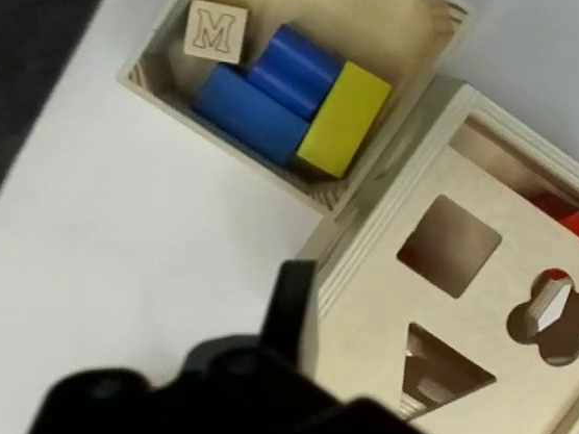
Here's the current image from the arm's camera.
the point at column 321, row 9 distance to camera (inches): 17.2
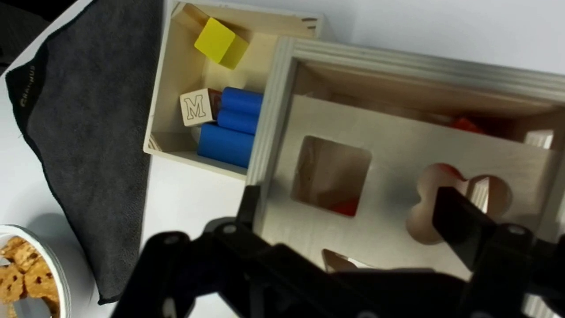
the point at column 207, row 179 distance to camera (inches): 13.1
